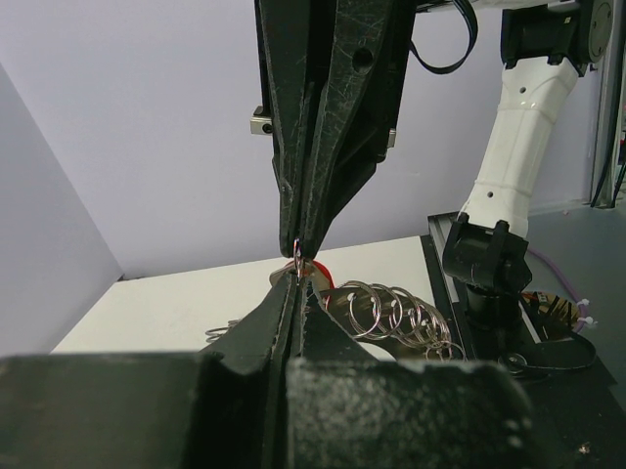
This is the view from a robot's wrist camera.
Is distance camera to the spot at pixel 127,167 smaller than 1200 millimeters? Yep
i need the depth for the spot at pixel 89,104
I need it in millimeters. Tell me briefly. About 738 millimeters from the camera.
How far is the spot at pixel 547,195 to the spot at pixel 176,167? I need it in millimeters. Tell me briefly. The distance is about 724 millimeters.
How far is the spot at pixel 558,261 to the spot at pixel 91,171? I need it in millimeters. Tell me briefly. roughly 894 millimeters
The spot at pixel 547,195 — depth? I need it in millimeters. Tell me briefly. Close to 713 millimeters.
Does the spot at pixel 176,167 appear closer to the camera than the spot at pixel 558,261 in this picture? Nope
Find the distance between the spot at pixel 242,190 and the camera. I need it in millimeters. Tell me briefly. Maybe 795 millimeters.
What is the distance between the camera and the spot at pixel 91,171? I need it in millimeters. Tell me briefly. That's 813 millimeters.
